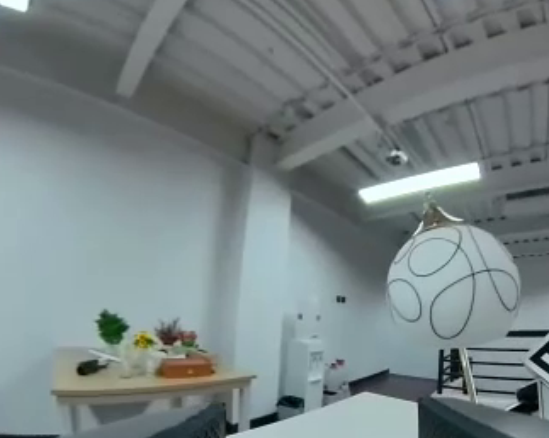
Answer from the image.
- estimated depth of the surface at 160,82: 234cm
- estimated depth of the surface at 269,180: 287cm
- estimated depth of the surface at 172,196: 234cm
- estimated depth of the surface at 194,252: 238cm
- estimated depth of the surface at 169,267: 219cm
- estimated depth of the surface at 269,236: 270cm
